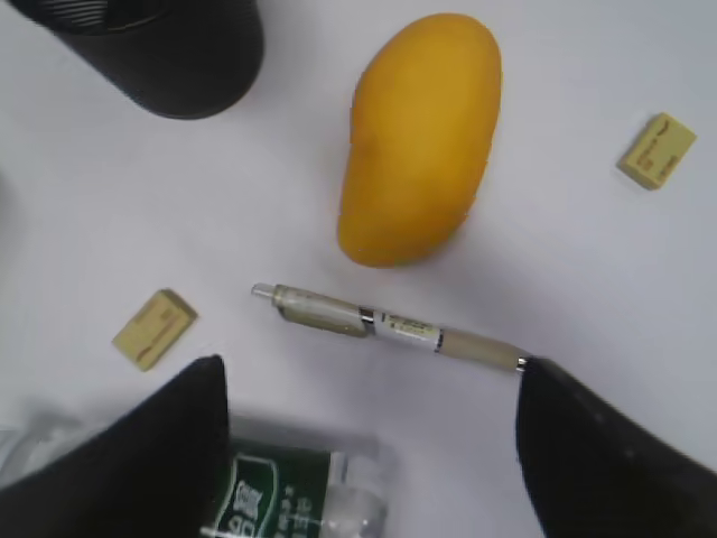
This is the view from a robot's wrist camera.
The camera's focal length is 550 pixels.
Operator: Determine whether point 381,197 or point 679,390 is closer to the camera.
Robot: Point 381,197
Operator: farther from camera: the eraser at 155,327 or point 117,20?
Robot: The eraser at 155,327
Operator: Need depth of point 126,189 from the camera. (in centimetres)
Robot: 26.9 cm
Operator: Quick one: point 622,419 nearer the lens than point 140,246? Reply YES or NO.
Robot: YES
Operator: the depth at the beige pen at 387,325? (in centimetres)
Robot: 26.0 cm
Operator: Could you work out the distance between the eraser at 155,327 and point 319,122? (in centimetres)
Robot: 12.5 cm
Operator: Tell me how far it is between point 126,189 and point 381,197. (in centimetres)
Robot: 13.0 cm
